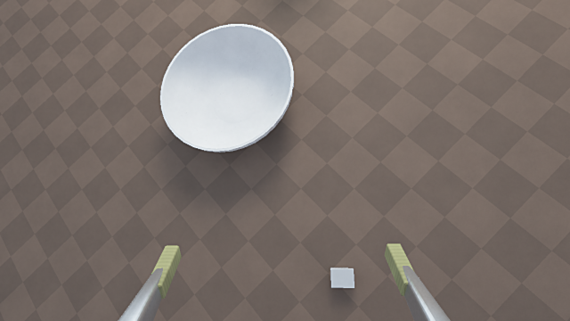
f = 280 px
- How far does the hand have to reach forward to get level with the bowl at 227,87? In mm, please. No need to be exact. Return JSON.
- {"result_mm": 291}
- Please give the three-axis offset from the jaws to the block. In mm, please. No need to be exact. Return JSON. Positive means left and down and forward.
- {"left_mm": -63, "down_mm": 138, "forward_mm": 97}
- The bowl: left or right of the hand? Return JSON.
- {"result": "left"}
- To get the bowl straight ahead of the gripper, up or down in its camera view? Return JSON.
- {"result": "up"}
- Depth reading at the spot at 95,210? In mm, please. No need to be exact. Return JSON.
- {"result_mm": 392}
- The gripper must shift which way to line up with the spot at 525,129, left or right? Return JSON.
- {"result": "right"}
- Distance of the spot at 110,193 from the gripper fingertips? In mm, please. No need to be exact. Return JSON.
- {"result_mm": 345}
- 130 millimetres forward along the gripper axis — would that still leave it short of the spot at 525,129? Return JSON.
- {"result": true}
